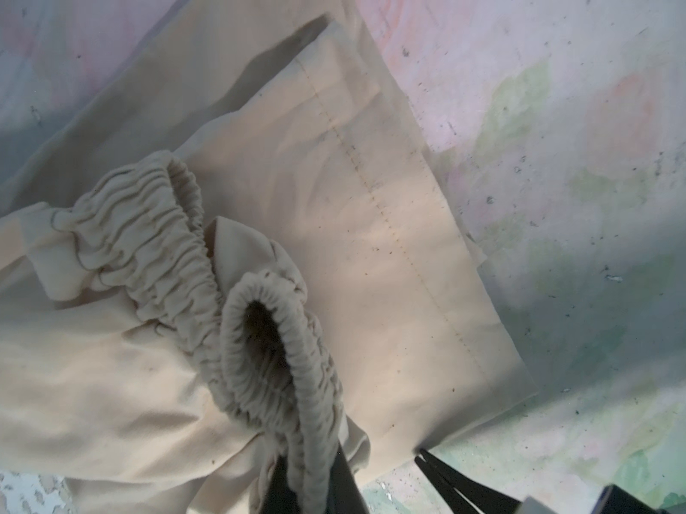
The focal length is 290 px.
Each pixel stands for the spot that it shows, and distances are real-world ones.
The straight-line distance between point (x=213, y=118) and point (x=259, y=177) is 3.3 centimetres.
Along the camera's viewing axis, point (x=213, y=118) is 13.7 centimetres out.
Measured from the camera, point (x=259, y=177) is 14.1 centimetres away.
